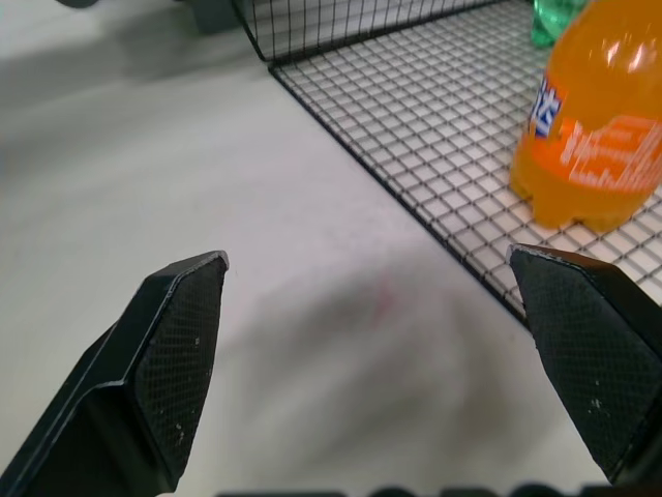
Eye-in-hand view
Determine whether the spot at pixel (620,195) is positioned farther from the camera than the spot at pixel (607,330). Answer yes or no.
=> yes
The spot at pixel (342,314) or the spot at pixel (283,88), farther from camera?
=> spot at pixel (283,88)
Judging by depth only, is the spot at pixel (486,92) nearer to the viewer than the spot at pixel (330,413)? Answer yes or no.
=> no
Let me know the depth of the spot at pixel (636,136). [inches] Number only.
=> 6.0
